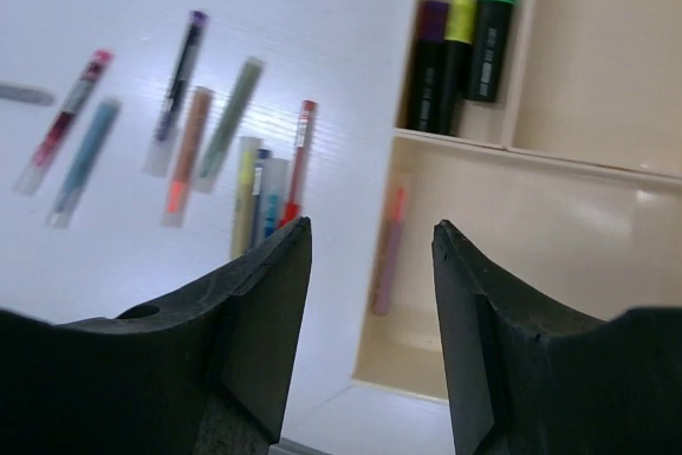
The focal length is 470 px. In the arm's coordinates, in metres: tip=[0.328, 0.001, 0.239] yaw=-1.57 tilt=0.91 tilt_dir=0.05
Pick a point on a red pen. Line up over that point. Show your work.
Red pen: at (30, 181)
Spot straight below the gripper: (401, 204)
Error right in the image ~ -0.319 m
Error up in the image ~ 0.018 m
Image right, in the arm's axes = (cos(yaw), sin(yaw)) = (cos(-1.57), sin(-1.57)) = (0.001, -1.000)
Image up, in the arm's axes = (-sin(yaw), cos(yaw)) = (1.000, 0.001)
Move = error right * image right + error up * image up = -0.319 * (0.001, -1.000) + 0.018 * (1.000, 0.001) = (0.018, 0.319) m
New position = tip + move = (0.328, 0.001) + (0.018, 0.319) = (0.346, 0.320) m
Distance to move = sqrt(0.018**2 + 0.319**2) = 0.320 m
Lined up before moving (within 0.02 m)? 0.320 >= 0.02, so no
